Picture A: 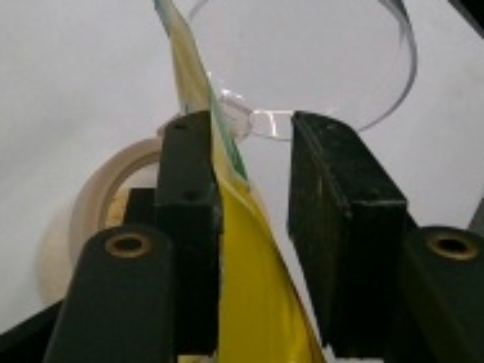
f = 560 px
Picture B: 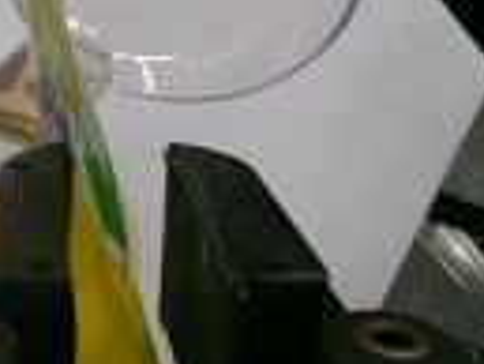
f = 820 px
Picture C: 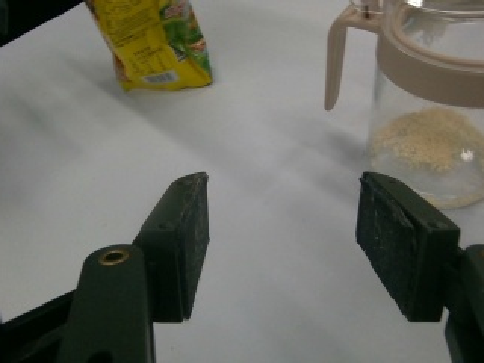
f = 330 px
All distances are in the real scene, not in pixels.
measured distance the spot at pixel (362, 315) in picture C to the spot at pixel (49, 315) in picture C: 5in
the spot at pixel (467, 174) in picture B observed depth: 66in
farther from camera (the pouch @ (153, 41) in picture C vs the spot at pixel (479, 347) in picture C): The pouch @ (153, 41) in picture C
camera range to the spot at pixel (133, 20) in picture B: 8in
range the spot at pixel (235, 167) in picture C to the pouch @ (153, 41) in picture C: 5in
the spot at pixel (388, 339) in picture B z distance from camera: 3in
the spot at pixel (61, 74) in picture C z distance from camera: 15in
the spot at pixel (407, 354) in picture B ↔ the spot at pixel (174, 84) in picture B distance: 6in
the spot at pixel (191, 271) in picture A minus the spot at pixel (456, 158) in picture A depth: -14in
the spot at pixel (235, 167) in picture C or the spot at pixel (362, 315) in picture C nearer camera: The spot at pixel (362, 315) in picture C
